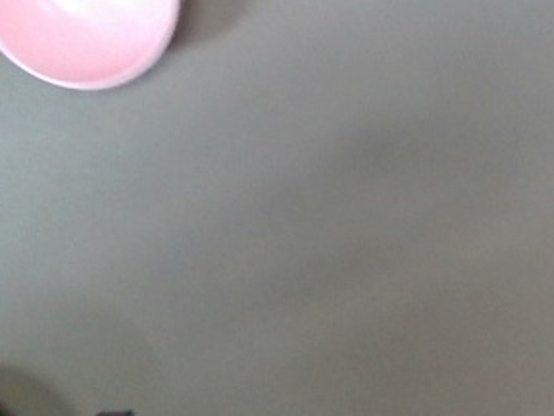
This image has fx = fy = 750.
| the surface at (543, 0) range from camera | 448 millimetres |
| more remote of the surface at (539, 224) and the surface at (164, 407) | The surface at (164, 407) |
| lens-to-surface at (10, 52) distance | 503 millimetres |
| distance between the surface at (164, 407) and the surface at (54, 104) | 258 millimetres |
